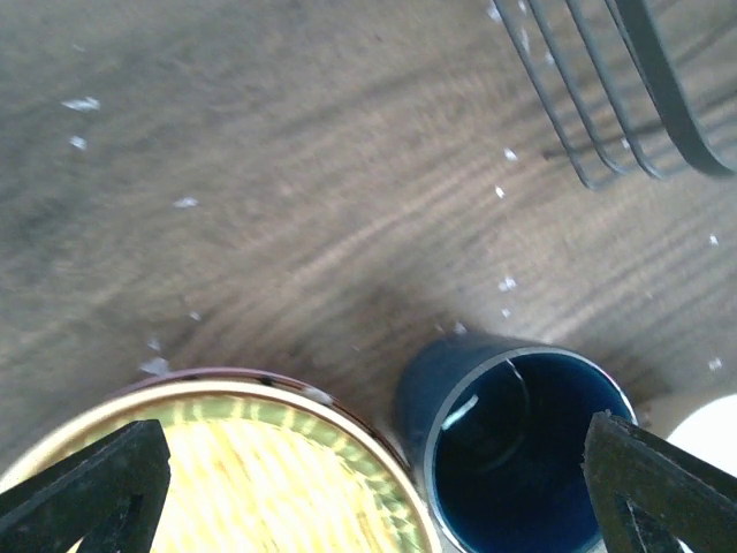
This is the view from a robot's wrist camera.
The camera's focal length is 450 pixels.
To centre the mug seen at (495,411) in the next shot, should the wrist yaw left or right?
right

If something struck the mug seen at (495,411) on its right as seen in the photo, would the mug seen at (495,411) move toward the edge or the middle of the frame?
the middle

